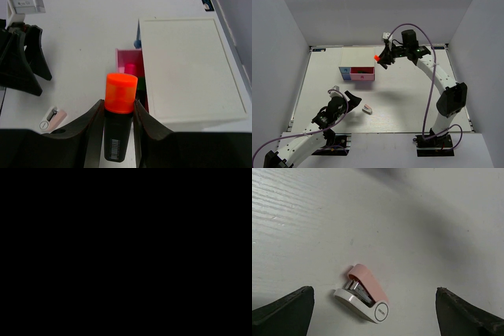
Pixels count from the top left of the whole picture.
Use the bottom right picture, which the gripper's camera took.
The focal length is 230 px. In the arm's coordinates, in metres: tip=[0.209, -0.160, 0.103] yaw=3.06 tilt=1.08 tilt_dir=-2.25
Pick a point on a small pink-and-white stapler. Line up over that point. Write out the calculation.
Small pink-and-white stapler: at (366, 302)
Going straight down, the gripper lands at: (306, 279)
Gap right in the image ≈ 0.055 m
Gap up in the image ≈ -0.028 m
Image right, in the arm's axes = (cos(yaw), sin(yaw)) = (cos(3.06), sin(3.06)) = (-0.997, 0.082)
Image up, in the arm's axes = (-sin(yaw), cos(yaw)) = (-0.082, -0.997)
Move = gap right · image right + gap up · image up = 0.055 · (-0.997, 0.082) + (-0.028) · (-0.082, -0.997) = (-0.053, 0.032) m
Goal = tip + move = (0.209, -0.160) + (-0.053, 0.032) = (0.156, -0.128) m
Distance to move = √((-0.053)² + 0.032²) = 0.062 m
Lined up before moving (within 0.02 m)? 0.062 ≥ 0.02, so no
